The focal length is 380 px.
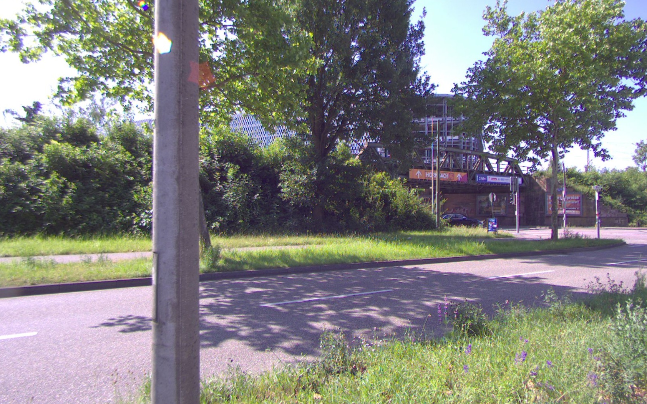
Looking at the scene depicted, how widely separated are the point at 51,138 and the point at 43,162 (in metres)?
2.89

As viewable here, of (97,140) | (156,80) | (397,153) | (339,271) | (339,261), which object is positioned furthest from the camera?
(97,140)

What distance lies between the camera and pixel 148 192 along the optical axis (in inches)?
66.2

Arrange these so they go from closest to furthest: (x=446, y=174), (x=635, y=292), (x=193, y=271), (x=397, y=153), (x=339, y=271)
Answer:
(x=635, y=292)
(x=193, y=271)
(x=339, y=271)
(x=397, y=153)
(x=446, y=174)

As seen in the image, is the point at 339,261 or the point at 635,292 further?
the point at 339,261

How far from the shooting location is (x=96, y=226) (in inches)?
724

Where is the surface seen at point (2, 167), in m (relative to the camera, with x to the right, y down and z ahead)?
(-15.68, -1.63, 18.09)

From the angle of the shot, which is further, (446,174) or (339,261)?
(446,174)

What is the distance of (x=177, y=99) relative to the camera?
5.76 feet

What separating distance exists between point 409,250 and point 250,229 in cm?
1153

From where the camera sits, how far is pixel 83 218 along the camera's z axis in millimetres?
18225

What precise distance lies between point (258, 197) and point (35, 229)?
1149cm

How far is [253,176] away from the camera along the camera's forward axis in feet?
86.4

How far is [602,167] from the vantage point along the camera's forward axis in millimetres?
52406

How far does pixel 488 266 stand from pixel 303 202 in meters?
13.3

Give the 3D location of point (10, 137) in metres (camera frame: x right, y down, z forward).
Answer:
(-17.36, -3.45, 20.58)

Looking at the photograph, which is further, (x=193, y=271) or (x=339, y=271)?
(x=339, y=271)

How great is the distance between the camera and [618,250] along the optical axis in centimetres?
1604

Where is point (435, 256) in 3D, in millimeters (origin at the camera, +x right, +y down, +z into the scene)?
(3758, 1775, 12871)

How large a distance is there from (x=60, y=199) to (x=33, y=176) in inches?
63.9

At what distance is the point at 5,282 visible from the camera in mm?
7181

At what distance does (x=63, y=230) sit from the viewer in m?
17.6

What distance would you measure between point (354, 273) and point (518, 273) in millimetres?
4184
